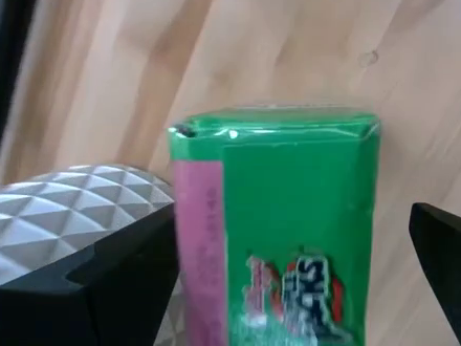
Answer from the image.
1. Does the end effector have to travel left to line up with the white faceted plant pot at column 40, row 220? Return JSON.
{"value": true}
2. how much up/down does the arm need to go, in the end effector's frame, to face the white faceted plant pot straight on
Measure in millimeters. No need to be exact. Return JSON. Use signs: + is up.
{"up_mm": -10}
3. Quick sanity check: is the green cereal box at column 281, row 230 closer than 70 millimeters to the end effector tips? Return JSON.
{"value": true}
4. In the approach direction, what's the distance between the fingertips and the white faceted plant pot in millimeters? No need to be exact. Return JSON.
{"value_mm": 16}
